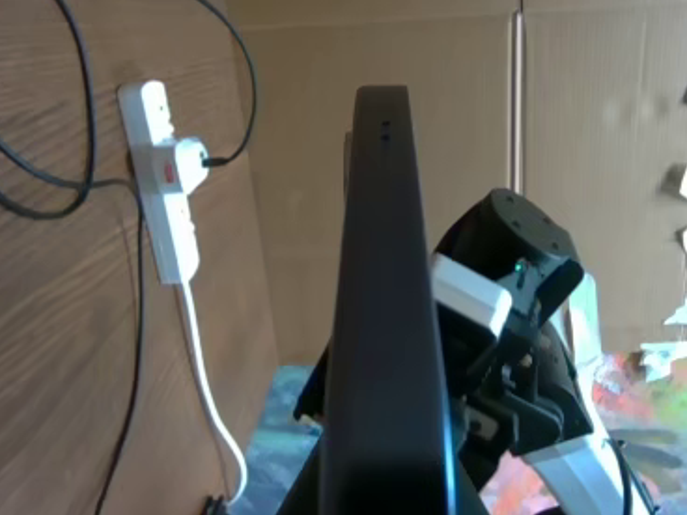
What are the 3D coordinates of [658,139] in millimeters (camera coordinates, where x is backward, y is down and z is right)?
(-918, -188, 500)

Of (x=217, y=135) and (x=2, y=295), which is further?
(x=217, y=135)

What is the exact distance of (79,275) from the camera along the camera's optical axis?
0.50 m

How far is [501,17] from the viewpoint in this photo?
0.88 metres

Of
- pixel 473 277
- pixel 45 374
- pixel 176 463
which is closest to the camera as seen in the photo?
pixel 473 277

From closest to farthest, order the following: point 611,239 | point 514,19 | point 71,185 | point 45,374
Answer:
point 45,374 < point 71,185 < point 514,19 < point 611,239

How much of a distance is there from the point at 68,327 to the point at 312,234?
1.946 feet

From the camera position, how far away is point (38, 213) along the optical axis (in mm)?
447

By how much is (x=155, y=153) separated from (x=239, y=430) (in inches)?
17.86

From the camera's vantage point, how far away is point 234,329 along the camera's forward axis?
882 millimetres

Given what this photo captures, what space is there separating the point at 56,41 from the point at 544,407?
0.45 metres

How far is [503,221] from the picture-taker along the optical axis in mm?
312

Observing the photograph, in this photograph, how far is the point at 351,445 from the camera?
2.55 inches

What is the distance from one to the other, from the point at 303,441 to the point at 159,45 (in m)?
0.79

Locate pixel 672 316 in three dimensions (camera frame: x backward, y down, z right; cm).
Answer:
(-103.7, 10.5, 58.8)

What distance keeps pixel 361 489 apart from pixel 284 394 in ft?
3.65

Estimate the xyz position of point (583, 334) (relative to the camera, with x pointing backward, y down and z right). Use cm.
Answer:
(-106.7, 14.0, 43.4)

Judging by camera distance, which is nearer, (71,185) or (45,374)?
(45,374)

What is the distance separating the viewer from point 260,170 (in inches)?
39.91

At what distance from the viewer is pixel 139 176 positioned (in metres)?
0.60

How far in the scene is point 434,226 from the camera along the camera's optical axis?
101.8cm

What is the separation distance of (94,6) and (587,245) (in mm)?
807
